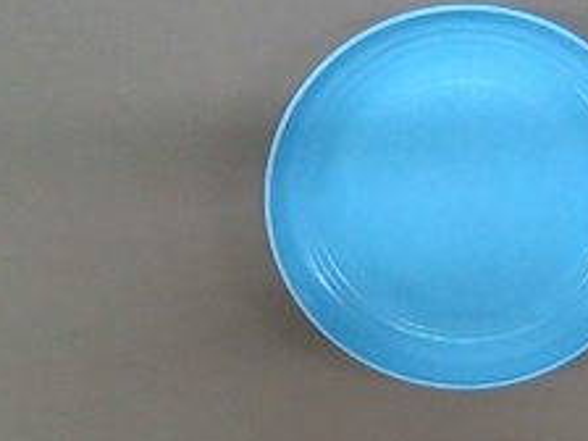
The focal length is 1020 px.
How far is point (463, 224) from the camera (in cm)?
52.6
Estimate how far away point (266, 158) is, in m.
0.522
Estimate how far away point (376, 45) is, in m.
0.493
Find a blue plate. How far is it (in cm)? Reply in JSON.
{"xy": [468, 161], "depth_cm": 51.9}
